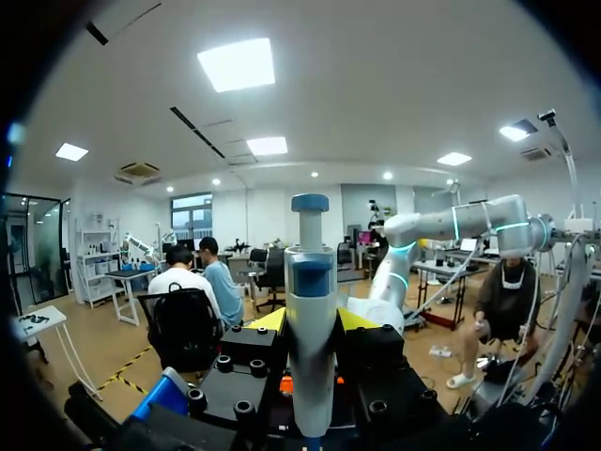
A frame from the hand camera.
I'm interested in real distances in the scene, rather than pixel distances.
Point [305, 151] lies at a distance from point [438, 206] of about 4773 mm.
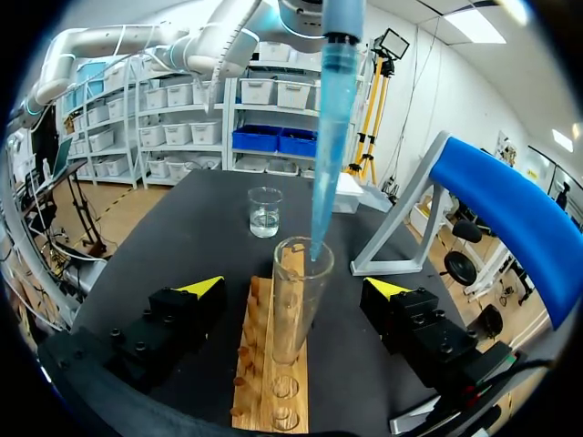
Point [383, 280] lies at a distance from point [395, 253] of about 99 mm.
